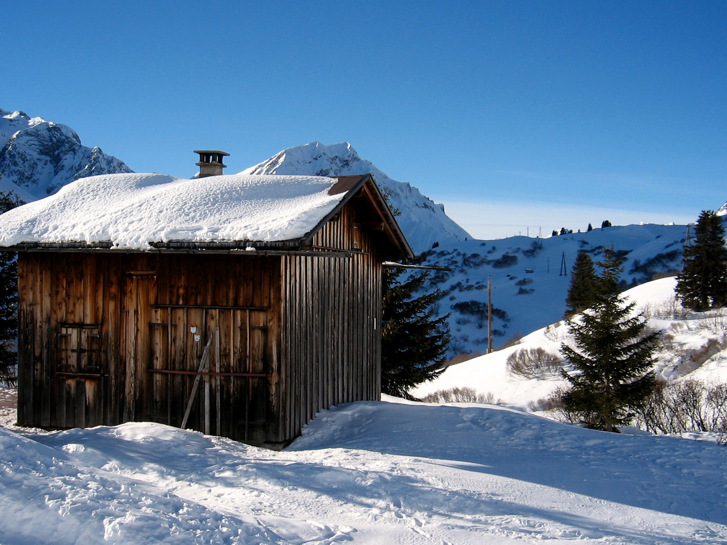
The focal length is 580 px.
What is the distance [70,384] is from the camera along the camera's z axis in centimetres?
980

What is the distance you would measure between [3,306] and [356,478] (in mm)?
14323

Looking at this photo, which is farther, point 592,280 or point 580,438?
point 592,280

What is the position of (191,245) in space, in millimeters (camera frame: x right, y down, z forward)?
(-2433, -379, 8329)

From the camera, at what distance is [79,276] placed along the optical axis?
9742mm

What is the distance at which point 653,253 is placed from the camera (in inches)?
2977

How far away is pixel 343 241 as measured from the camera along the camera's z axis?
11100 mm

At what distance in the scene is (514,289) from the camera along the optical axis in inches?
2739

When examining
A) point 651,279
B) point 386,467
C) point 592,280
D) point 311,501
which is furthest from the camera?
point 651,279

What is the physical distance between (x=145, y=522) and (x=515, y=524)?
128 inches

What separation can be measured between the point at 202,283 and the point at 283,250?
1914 mm

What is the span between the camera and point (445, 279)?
73.6 metres

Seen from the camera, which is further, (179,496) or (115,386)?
(115,386)

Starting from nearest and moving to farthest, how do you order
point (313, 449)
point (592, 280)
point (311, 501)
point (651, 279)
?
point (311, 501)
point (313, 449)
point (592, 280)
point (651, 279)

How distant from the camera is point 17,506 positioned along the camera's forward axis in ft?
14.2

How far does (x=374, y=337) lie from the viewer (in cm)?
1313

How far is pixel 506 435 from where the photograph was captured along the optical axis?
9.10 m

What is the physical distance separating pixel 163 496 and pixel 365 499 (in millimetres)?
1945

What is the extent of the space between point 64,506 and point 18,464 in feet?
2.70

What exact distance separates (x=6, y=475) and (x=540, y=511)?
481 cm

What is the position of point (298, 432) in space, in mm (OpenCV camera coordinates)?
(-1028, 2551, 9349)

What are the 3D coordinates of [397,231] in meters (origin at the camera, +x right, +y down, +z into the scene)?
(0.74, -0.89, 12.75)

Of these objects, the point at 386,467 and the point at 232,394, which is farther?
the point at 232,394
